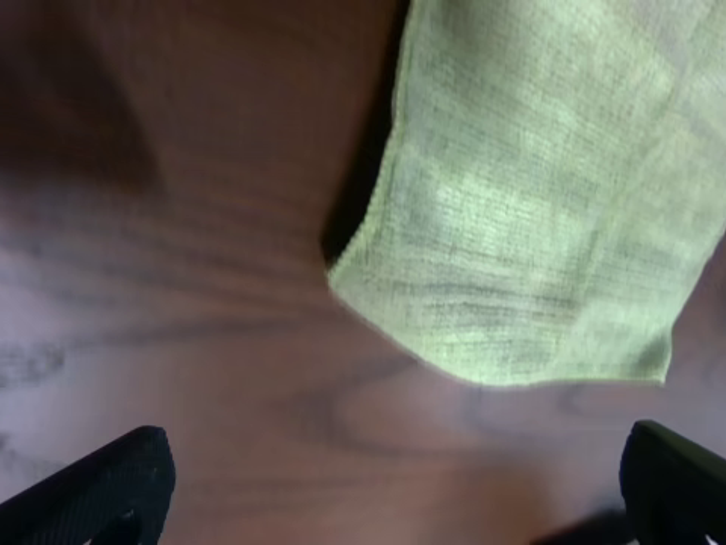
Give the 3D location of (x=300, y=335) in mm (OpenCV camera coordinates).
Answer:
(-23, 23, 180)

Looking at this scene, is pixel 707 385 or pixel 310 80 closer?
pixel 310 80

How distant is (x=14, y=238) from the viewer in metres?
0.122

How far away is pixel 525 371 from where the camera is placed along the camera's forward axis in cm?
24.4

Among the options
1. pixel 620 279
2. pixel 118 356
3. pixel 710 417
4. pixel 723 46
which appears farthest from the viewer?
pixel 710 417

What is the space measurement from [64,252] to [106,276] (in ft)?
0.040

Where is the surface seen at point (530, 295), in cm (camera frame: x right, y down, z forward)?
(8.1, 1.1, 23.3)

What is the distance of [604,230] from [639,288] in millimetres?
73

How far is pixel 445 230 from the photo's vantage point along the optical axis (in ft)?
0.605

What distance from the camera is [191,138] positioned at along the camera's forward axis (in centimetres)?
13.2

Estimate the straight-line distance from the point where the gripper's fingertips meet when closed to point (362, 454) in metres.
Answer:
0.144

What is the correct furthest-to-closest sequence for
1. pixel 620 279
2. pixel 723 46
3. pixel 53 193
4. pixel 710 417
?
pixel 710 417
pixel 620 279
pixel 723 46
pixel 53 193

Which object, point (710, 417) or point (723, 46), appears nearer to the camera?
point (723, 46)

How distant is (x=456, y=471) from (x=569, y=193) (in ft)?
0.552

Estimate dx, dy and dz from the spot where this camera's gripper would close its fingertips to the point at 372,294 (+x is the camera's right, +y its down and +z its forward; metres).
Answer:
(-0.001, -0.027, 0.067)

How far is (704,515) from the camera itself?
69mm

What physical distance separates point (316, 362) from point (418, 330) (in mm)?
41

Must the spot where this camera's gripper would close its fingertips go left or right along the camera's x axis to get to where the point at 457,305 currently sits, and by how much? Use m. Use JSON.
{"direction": "right", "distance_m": 0.034}

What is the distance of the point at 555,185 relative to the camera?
215 millimetres

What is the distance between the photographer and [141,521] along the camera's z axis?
0.282ft

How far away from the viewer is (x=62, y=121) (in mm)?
116

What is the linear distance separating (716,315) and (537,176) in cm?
30.5

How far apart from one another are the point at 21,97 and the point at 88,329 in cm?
6.2

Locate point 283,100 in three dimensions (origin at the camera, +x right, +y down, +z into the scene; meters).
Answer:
(-0.022, -0.048, 0.140)

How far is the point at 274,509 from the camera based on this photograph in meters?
0.214

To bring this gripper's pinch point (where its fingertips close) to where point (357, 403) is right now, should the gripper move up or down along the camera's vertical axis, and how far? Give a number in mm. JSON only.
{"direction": "down", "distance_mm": 22}

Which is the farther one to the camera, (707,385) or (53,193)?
(707,385)
